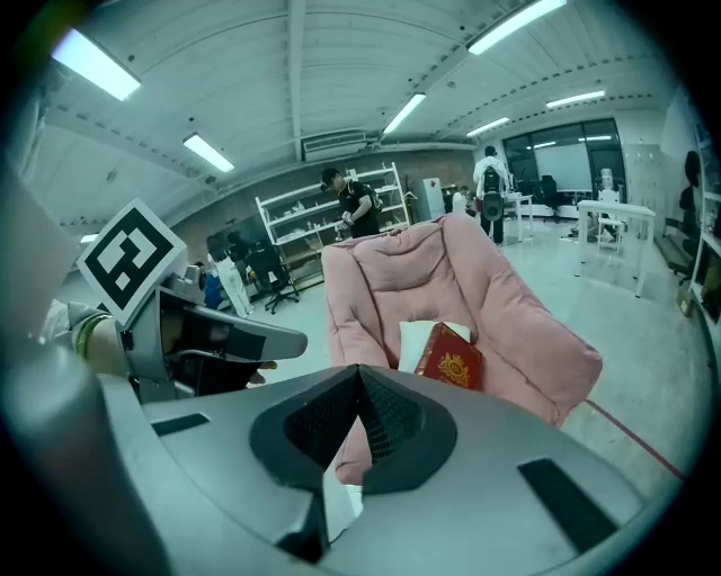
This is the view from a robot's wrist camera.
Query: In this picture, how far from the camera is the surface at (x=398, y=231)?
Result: I'd say 0.66m.
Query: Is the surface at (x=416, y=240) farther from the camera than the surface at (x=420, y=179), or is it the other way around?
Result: I think the surface at (x=420, y=179).
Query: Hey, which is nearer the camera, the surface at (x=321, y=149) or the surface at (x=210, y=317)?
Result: I'd say the surface at (x=210, y=317).
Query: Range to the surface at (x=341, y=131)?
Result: Estimated at 2.54m.
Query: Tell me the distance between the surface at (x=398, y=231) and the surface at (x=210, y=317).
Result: Approximately 0.66m.
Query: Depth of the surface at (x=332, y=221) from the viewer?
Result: About 3.47m from the camera.
